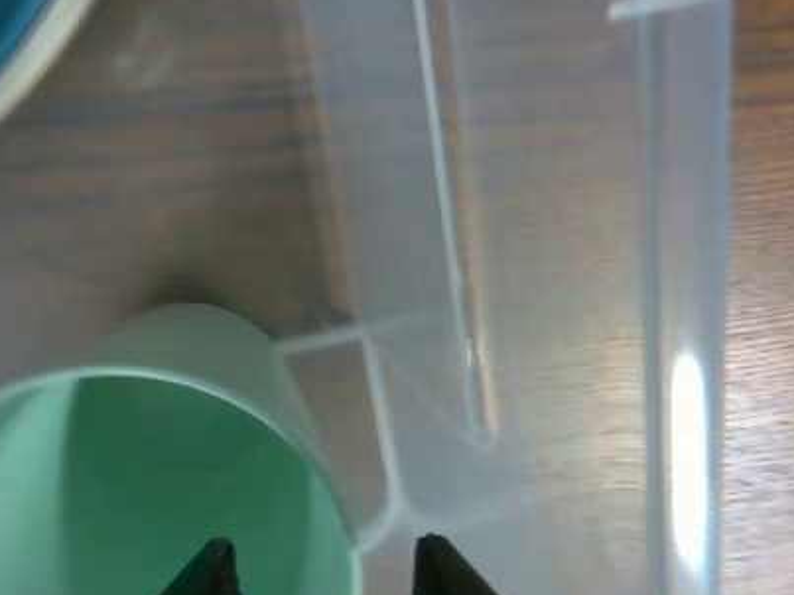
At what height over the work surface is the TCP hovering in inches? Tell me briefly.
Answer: The drop is 4.0 inches.
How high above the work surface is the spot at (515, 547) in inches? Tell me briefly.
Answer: Its height is 0.0 inches.
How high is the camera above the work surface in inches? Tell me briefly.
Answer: It's 7.2 inches up.
